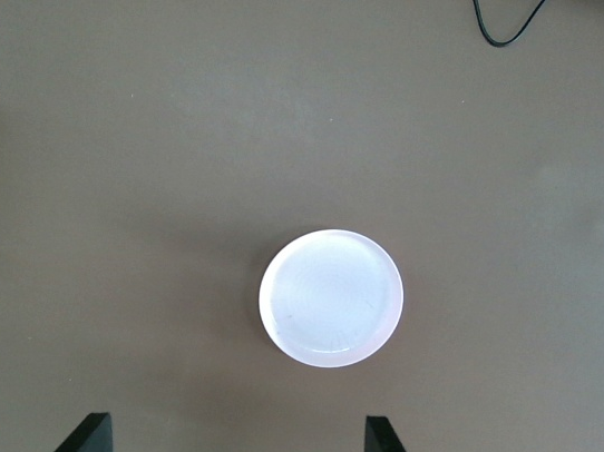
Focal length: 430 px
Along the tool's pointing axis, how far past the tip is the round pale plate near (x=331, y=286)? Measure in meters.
Approx. 0.400 m.

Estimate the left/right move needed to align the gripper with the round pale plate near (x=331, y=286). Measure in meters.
Should be 0.093 m right.

